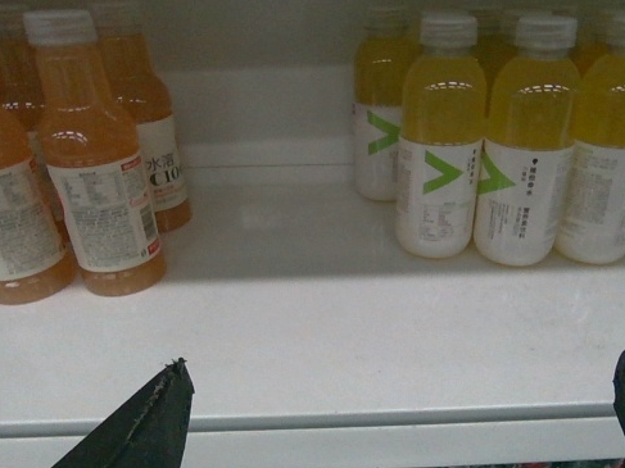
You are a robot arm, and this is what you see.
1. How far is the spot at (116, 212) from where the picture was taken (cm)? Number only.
37.8
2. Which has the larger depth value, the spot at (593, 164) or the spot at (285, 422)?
spot at (593, 164)
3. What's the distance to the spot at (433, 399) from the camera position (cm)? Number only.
28.8
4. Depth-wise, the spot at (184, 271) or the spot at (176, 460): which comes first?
spot at (176, 460)
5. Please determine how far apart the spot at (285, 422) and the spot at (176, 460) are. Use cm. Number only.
20.7
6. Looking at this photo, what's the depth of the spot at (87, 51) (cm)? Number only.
35.3
